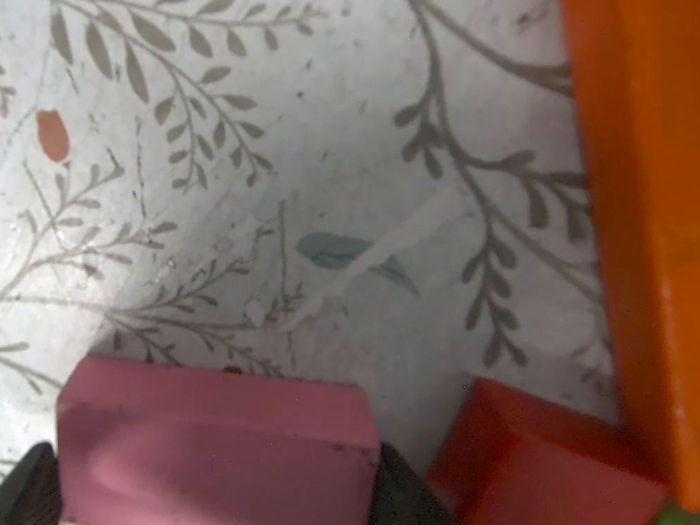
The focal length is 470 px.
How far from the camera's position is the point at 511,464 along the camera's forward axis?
0.313 ft

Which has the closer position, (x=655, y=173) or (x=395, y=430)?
(x=655, y=173)

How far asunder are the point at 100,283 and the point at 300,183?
0.149 ft

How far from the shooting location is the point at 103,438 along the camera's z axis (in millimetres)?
84

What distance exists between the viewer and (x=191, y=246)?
0.09m

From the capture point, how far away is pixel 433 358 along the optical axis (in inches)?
4.14

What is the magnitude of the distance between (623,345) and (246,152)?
0.07 m

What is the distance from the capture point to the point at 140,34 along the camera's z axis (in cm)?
7.4

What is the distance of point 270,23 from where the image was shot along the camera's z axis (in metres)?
0.08

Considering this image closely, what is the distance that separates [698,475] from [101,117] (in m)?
0.12

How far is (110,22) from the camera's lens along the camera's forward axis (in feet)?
0.24

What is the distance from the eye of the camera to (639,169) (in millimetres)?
83

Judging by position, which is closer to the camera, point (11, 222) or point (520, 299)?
point (11, 222)

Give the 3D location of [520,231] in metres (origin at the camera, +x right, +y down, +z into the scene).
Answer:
(0.029, -0.006, 0.098)

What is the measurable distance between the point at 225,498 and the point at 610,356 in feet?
0.26

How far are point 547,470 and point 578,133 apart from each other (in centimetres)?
5.4

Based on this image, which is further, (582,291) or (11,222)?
(582,291)

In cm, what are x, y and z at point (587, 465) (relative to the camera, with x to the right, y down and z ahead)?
(3.7, 3.1, 9.8)

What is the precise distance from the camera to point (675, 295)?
90mm

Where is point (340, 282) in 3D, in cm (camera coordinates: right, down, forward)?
(-0.3, 0.3, 9.6)
